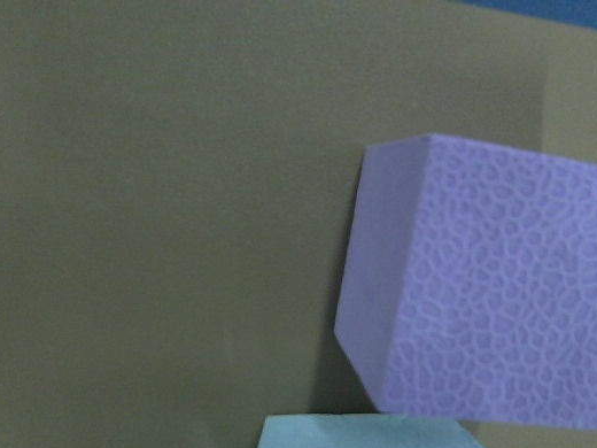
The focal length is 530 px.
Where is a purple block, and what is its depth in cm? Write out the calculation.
Pixel: (503, 272)
Edges: (478, 419), (528, 152)
Size in the image = √((528 − 478)² + (419 − 152)²) = 272 px
True size ≈ 5.9 cm
Depth = focal length × true size / size in the image = 530 × 5.9 / 272 = 11.5 cm
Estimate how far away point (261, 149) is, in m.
0.159
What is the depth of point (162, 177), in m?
0.156
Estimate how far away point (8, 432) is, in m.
0.165
